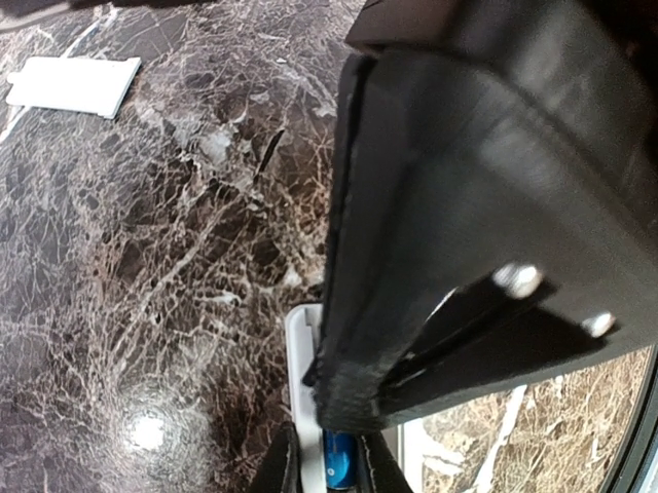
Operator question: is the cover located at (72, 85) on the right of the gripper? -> no
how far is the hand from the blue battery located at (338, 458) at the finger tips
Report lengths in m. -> approx. 0.010 m
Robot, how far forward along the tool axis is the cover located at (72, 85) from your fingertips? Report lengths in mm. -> approx. 60 mm
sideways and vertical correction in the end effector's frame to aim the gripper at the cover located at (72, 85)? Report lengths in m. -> left by 0.101 m; up by 0.103 m
